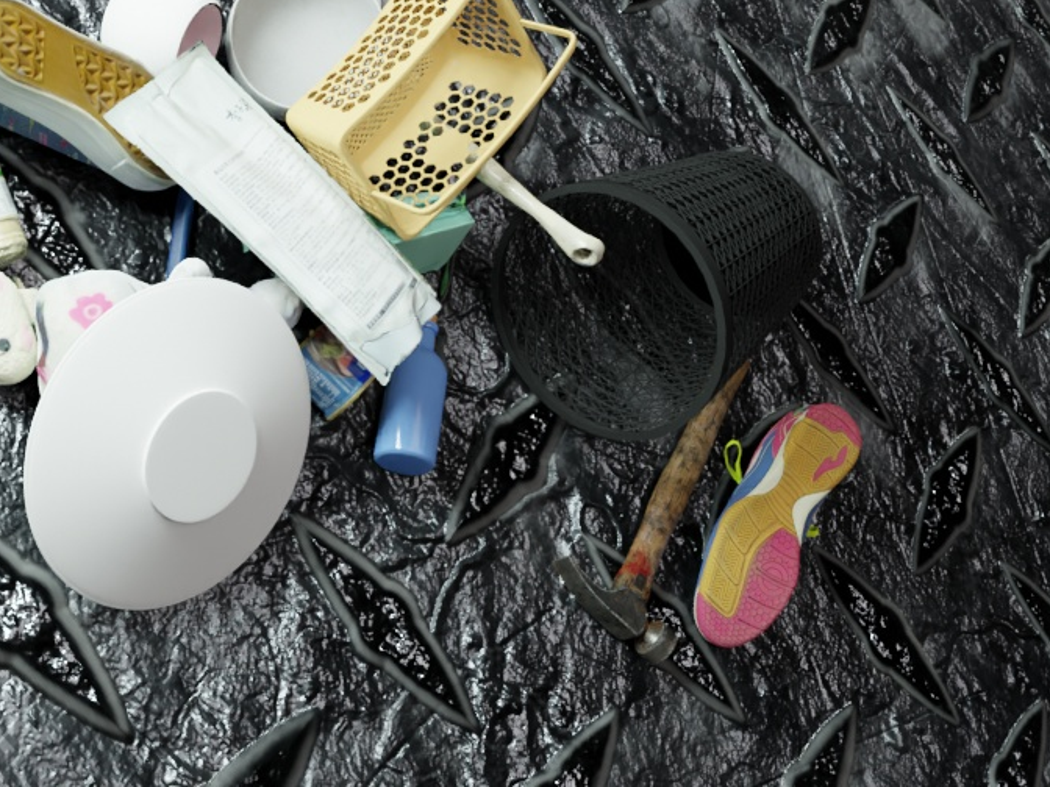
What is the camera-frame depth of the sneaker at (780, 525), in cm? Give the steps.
Edges: (829, 404), (712, 644)
Actual size across the view ≈ 23.9 cm
Size in pixels = √((829 - 712)² + (644 - 404)²) = 267 px
Focal length ≈ 1430 px
Depth = focal length × actual size / size in pixels = 1430 × 23.9 / 267 = 128.0 cm
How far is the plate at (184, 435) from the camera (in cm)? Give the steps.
Edges: (186, 261), (186, 600)
Actual size across the view ≈ 22.5 cm
Size in pixels = 600 - 261 = 339 px
Depth = focal length × actual size / size in pixels = 1430 × 22.5 / 339 = 94.9 cm
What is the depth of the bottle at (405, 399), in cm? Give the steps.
Edges: (431, 321), (405, 475)
Actual size across the view ≈ 12.4 cm
Size in pixels = √((431 - 405)² + (475 - 321)²) = 156 px
Depth = focal length × actual size / size in pixels = 1430 × 12.4 / 156 = 113.7 cm
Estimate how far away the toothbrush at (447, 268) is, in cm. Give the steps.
Edges: (464, 197), (437, 328)
Actual size across the view ≈ 11.5 cm
Size in pixels = √((464 - 437)² + (328 - 197)²) = 134 px
Depth = focal length × actual size / size in pixels = 1430 × 11.5 / 134 = 122.7 cm
